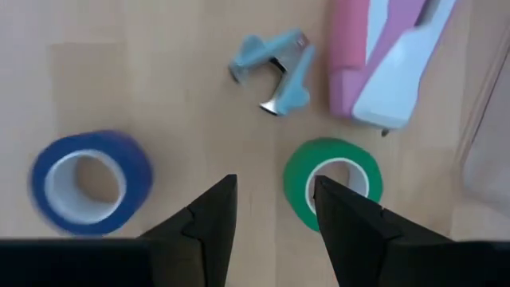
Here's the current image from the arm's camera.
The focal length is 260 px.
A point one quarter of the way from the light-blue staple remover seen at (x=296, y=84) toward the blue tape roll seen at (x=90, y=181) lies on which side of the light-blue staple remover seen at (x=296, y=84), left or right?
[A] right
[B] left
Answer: [B] left
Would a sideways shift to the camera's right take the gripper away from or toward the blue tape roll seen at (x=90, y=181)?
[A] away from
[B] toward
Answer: [A] away from
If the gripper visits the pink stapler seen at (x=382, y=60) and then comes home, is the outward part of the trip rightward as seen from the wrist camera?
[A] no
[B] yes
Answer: [B] yes
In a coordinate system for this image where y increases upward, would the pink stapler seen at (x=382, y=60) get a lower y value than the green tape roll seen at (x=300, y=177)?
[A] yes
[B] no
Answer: [B] no
